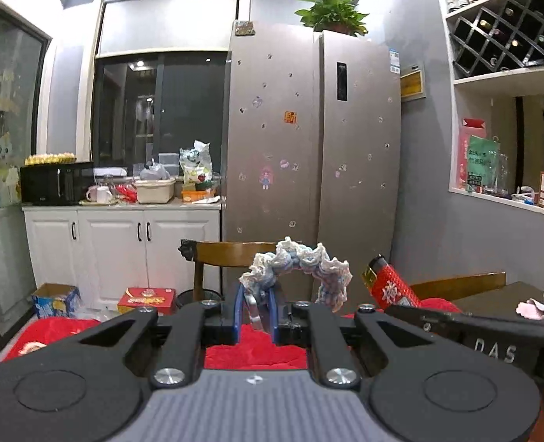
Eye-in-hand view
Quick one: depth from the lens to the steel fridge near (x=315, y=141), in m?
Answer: Maybe 1.34 metres.
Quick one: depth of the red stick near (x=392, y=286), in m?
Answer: Maybe 0.18 metres.
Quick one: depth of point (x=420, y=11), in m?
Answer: Maybe 1.17 metres.
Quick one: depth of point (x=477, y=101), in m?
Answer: Maybe 1.06 metres.
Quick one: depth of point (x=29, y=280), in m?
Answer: Maybe 1.58 metres.
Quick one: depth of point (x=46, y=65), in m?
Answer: Maybe 1.50 metres.
